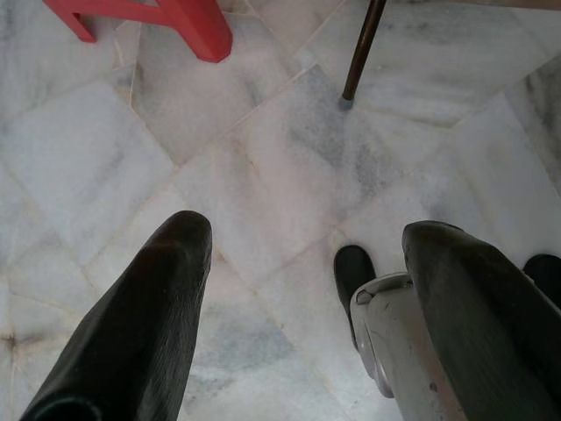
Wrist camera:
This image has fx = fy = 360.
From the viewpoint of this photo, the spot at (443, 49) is 632 millimeters away.
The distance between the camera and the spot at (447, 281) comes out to 78 millimeters.
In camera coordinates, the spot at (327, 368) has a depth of 626 millimeters.
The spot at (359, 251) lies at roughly 623 millimeters from the camera.
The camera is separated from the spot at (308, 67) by 660 millimeters.
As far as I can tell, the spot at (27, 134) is 740 millimeters from the camera.
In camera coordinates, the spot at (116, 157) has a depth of 705 millimeters.
